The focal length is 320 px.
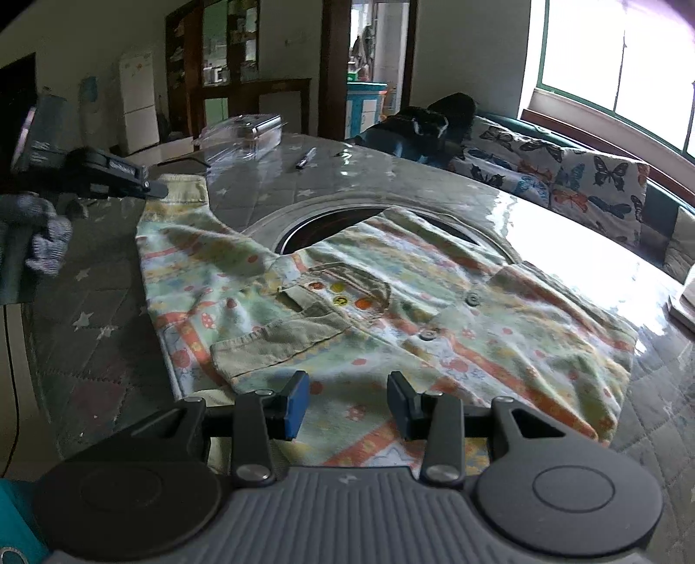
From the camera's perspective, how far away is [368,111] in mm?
3182

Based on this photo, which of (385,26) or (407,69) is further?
(385,26)

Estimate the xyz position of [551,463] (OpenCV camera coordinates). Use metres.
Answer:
(0.042, 0.033, 0.050)

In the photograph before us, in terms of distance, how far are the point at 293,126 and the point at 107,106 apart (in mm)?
2851

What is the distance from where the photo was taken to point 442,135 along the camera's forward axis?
1391 millimetres

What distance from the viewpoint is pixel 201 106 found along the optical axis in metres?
3.149

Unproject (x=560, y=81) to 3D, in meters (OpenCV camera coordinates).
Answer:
(1.674, -1.735, 1.658)

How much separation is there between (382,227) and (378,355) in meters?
0.208

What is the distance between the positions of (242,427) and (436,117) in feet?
5.479

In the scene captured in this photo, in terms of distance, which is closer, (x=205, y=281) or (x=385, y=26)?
(x=205, y=281)

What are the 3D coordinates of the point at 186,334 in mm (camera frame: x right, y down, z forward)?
(-114, 23, 207)

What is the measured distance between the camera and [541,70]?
1701mm

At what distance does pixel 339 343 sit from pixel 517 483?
0.553 ft

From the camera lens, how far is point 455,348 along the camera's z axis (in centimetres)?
22.6

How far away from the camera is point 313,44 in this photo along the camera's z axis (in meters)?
2.036

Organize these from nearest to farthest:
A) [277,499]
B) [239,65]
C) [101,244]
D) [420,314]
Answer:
[277,499] → [420,314] → [101,244] → [239,65]

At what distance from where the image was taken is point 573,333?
0.784ft

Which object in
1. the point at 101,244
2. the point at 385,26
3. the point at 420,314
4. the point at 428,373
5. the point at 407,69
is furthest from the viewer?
the point at 385,26

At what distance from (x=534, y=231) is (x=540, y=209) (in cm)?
12.0

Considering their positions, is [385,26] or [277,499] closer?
[277,499]

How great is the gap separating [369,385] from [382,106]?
13.028ft

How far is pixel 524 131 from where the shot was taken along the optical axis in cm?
148.3

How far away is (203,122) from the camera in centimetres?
329.5
